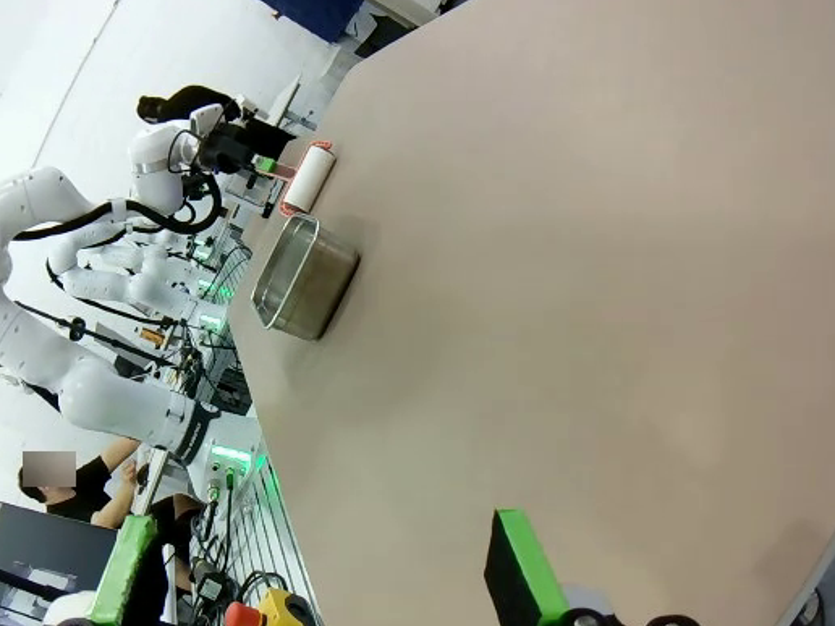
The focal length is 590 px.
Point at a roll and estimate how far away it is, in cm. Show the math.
Pixel: (301, 191)
Endpoints: (291, 212), (325, 147)
Size in the image = √((325 − 291)² + (212 − 147)²) = 73 px
Physical size ≈ 11.8 cm
Distance from the camera = focal length × physical size ÷ size in the image = 590 × 11.8 ÷ 73 = 95.4 cm
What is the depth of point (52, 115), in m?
4.385
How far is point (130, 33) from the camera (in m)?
4.464
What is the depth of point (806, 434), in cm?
15.3
